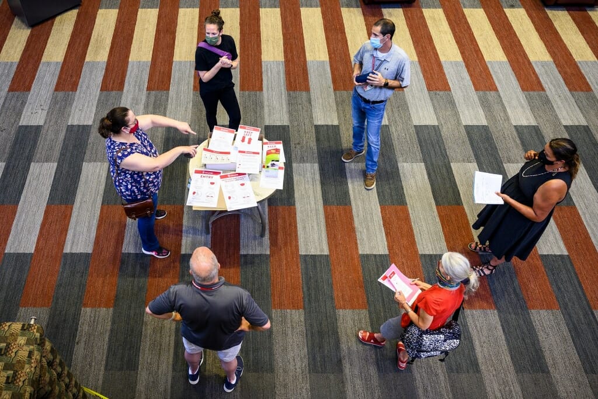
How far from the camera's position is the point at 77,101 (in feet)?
16.9

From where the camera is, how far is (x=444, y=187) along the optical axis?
4.66 meters

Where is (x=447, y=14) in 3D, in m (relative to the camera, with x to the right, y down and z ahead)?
(2.11, -2.64, 6.43)

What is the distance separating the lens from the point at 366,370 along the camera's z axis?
3566 mm

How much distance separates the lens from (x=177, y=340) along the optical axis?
11.8ft

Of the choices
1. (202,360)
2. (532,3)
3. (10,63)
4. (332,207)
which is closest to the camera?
(202,360)

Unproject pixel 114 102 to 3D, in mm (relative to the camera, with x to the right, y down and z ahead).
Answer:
(-2107, -1105, 5141)

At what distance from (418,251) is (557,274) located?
128cm

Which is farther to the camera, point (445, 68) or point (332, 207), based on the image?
point (445, 68)

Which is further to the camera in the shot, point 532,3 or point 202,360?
point 532,3

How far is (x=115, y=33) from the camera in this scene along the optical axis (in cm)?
588

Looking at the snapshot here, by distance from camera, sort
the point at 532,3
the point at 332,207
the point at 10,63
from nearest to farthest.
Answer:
the point at 332,207 < the point at 10,63 < the point at 532,3

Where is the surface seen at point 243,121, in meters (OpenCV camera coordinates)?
(-0.62, -0.87, 5.07)

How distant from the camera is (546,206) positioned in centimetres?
330

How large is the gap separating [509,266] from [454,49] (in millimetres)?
3143

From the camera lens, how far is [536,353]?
3.70 m

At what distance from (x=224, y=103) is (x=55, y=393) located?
9.35 ft

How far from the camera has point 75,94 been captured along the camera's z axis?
520cm

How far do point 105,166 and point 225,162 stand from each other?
161 cm

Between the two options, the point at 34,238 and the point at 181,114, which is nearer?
the point at 34,238

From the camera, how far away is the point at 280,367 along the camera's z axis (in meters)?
3.54

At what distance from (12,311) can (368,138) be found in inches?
136

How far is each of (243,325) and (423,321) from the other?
113 centimetres
